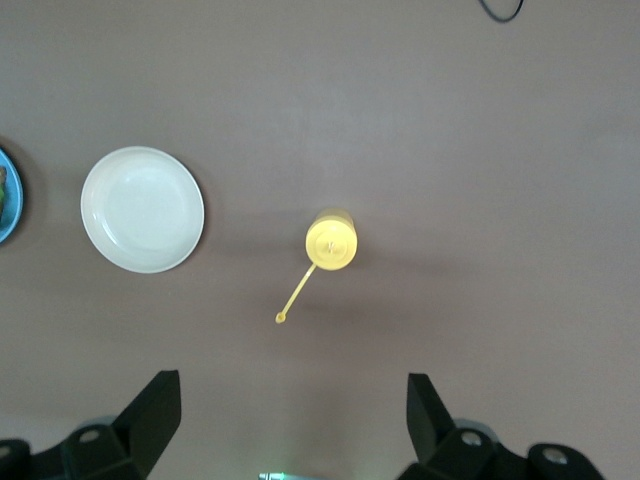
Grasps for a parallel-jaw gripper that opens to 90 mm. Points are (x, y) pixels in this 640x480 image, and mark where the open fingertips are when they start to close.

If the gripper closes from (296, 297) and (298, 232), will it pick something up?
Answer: No

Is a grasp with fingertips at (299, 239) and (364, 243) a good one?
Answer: Yes

